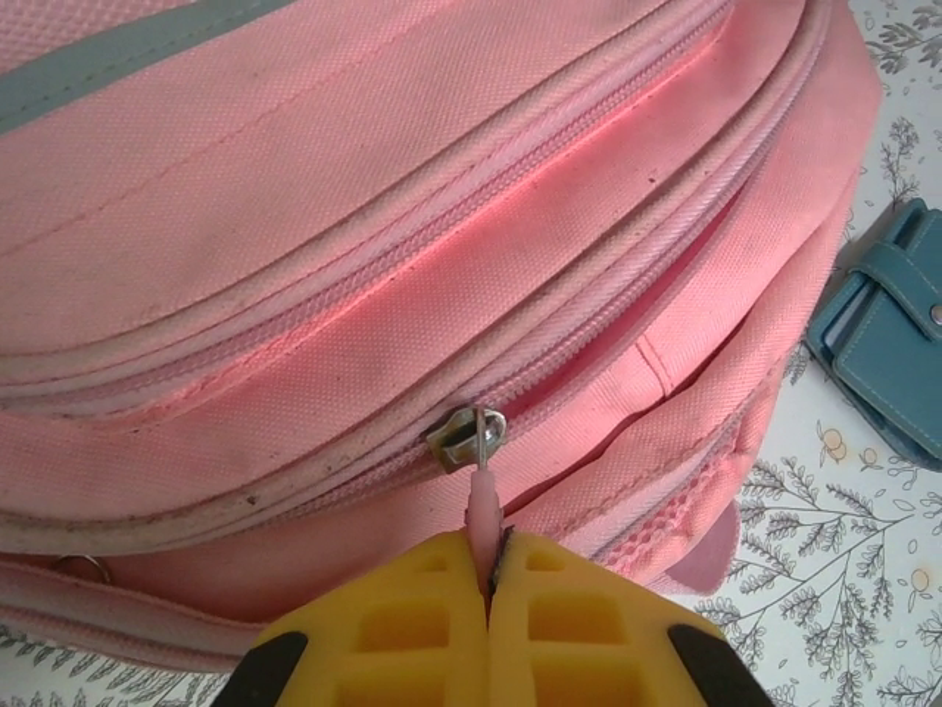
To get the teal book sharp after focusing on the metal slider, would the focus have to move farther out?
Answer: yes
If the teal book is handed over to where the metal slider sits, which way does it travel in the image, left or right?
Answer: left
Which of the teal book or the metal slider does not have the other one to its left, from the camera's view?
Answer: the metal slider
If both were the same real size, which would look smaller in the photo: the metal slider or the teal book?
Answer: the teal book
